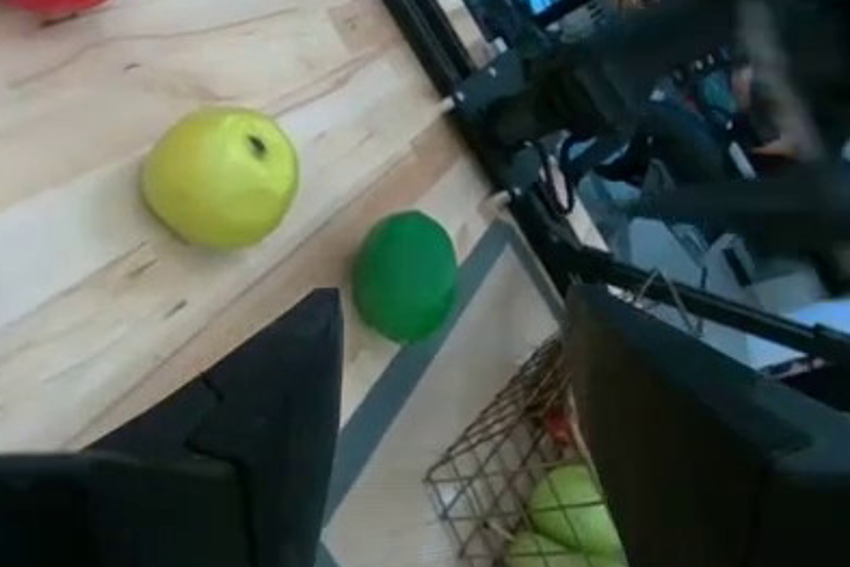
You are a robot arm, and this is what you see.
Question: Please state the horizontal and vertical adjustment that aligns the gripper's axis with the green pear seen at (528, 546). (in m)
Answer: right: 0.083, down: 0.328

Question: Along the direction of approach, how far does the green pear seen at (528, 546) lie ahead of the tips (m)?
Answer: 0.268

